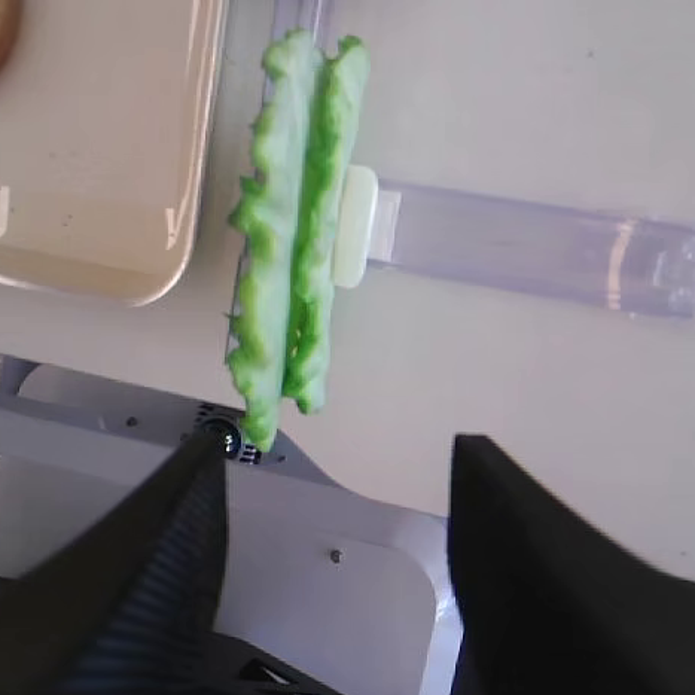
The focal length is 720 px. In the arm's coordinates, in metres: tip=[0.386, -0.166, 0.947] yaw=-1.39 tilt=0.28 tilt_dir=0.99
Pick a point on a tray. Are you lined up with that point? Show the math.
Tray: pixel (58, 179)
Where the gripper would land: (422, 319)
Gap right in the image ≈ -0.153 m
Gap up in the image ≈ 0.052 m
Image right, in the arm's axes = (cos(yaw), sin(yaw)) = (cos(-1.39), sin(-1.39)) = (0.180, -0.984)
Image up, in the arm's axes = (-sin(yaw), cos(yaw)) = (0.984, 0.180)
Move = gap right × image right + gap up × image up = -0.153 × (0.180, -0.984) + 0.052 × (0.984, 0.180) = (0.024, 0.160) m
Target = tip + move = (0.386, -0.166) + (0.024, 0.160) = (0.410, -0.006) m
Length of the move = √(0.024² + 0.160²) = 0.162 m
Lined up (within 0.02 m)? 0.162 ≥ 0.02, so no
